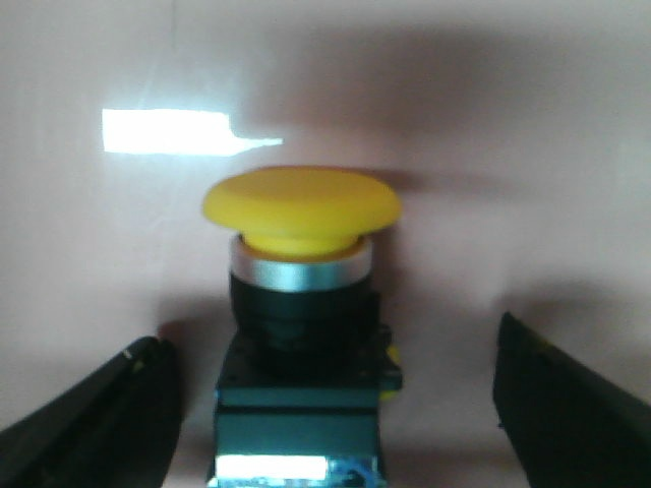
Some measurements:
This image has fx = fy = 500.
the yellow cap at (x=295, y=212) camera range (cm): 8.6
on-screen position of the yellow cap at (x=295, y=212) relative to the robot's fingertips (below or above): above
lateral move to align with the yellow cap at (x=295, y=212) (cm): left: 0.7
